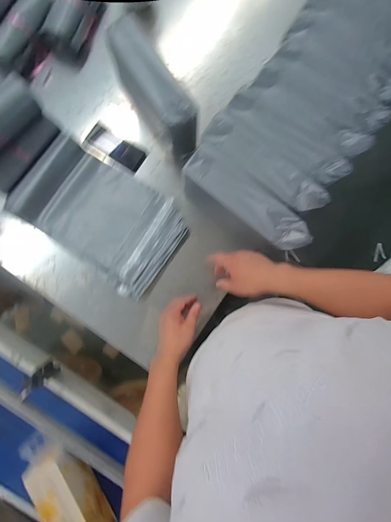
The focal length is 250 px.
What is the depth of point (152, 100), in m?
0.597
